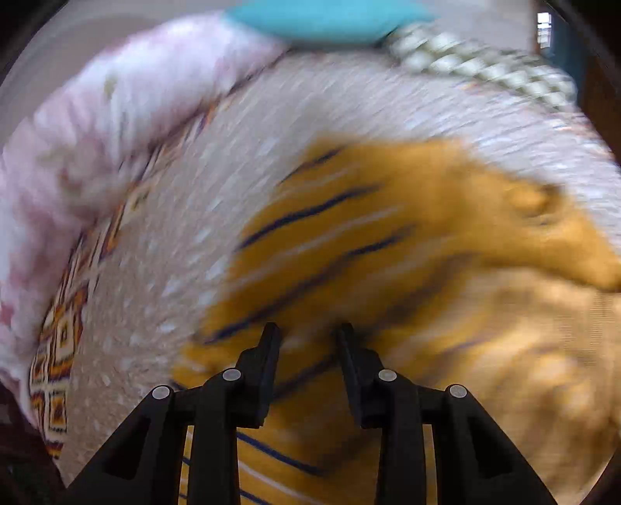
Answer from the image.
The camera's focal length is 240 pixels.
**Check whether the distance from the camera to the surface at x=505, y=272 exceeds 20 centimeters. True or false?**
False.

**Which of the two, the surface at x=222, y=332 or the surface at x=266, y=339, is further from the camera?**
surface at x=222, y=332

**As seen in the photo, which lies farther from the camera: the sweater at x=369, y=241 or the surface at x=199, y=285?**
surface at x=199, y=285

**How far does the surface at x=304, y=223 lie from the point of view of this shot? [centimeters] Leave out the unit.**
15.4

**How far away does the surface at x=496, y=190 sit from the point where this was shot? [centimeters] Leave out the unit.**
13.0

**What depth does the camera see the surface at x=134, y=347 at? [centimeters] Leave out the unit.**
14.5

